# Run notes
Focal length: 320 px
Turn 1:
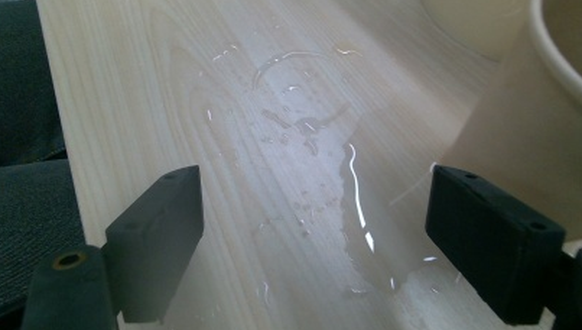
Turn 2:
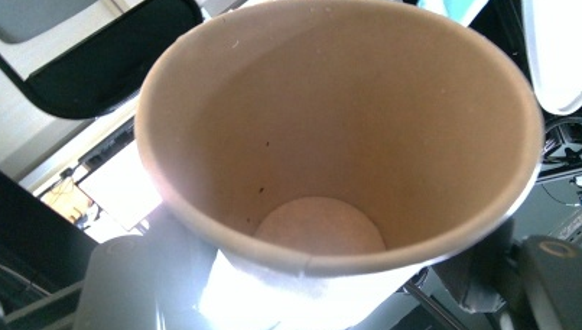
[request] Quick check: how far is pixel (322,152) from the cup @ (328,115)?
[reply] 22 mm.
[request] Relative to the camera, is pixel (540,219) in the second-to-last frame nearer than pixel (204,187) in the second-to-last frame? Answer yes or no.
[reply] Yes.
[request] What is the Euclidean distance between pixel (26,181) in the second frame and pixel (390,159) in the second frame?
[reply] 1833 mm.
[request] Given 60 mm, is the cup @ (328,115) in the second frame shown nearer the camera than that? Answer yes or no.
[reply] No.
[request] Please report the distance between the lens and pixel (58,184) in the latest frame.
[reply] 1514 mm.
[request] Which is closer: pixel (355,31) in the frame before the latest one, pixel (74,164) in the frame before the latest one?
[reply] Pixel (74,164) in the frame before the latest one.
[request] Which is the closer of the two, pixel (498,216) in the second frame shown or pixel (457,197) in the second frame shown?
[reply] Pixel (498,216) in the second frame shown.
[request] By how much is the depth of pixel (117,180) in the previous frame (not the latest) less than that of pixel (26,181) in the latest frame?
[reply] 1289 mm.
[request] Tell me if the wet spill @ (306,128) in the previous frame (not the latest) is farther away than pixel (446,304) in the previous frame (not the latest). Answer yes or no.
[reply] Yes.
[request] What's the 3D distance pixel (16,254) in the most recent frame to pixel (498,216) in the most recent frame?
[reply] 1244 mm.
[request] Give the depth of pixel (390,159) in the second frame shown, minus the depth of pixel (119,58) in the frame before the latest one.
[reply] -70 mm.
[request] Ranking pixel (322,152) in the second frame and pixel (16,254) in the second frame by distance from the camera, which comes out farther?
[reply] Pixel (16,254) in the second frame.
